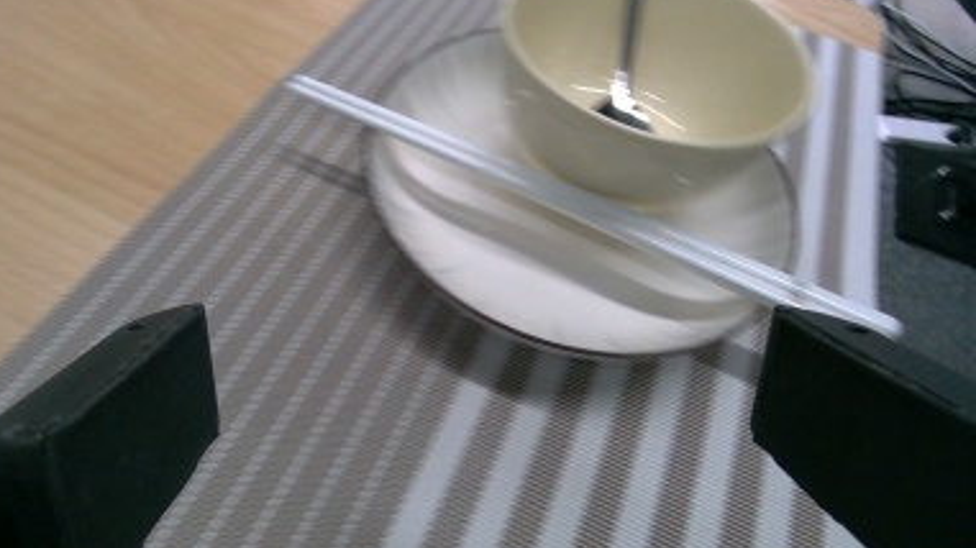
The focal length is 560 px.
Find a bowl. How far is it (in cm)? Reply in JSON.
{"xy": [726, 70], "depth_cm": 23.2}
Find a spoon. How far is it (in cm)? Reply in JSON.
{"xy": [618, 106], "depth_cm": 24.5}
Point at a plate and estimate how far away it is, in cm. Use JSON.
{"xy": [590, 298], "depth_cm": 22.6}
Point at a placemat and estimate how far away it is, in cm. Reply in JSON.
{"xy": [441, 464], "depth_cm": 19.3}
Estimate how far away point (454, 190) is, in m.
0.249
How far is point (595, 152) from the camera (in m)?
0.195
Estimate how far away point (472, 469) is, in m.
0.193
